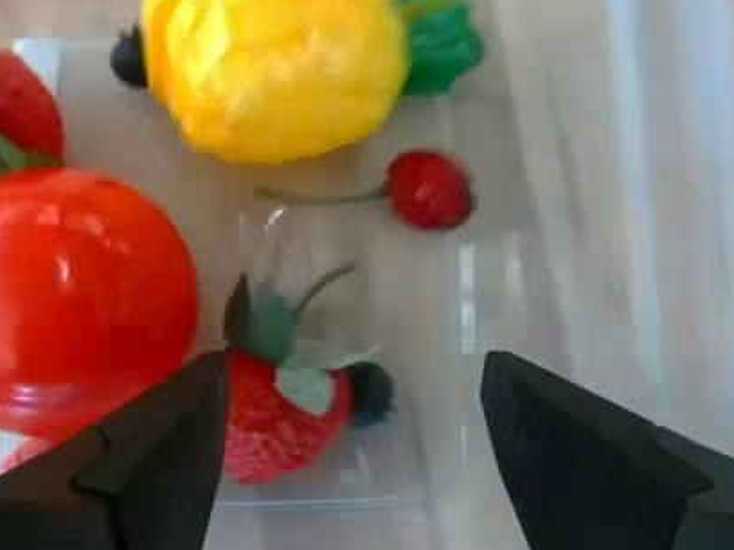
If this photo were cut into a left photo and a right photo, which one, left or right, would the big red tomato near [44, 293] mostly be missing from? right
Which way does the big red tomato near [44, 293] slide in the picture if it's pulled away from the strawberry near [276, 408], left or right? left
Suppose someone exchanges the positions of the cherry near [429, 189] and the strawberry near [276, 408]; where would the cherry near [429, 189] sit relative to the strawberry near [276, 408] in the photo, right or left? left
